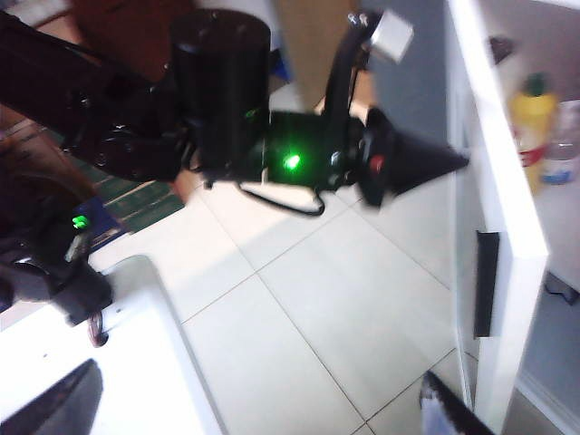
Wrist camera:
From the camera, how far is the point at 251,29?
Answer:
24.6 cm
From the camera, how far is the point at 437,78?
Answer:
131.9 cm
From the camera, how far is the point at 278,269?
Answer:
137.5 cm
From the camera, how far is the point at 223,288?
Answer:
138.6 cm
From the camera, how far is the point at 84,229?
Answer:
45.2 cm
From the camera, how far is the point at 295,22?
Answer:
166.2 cm
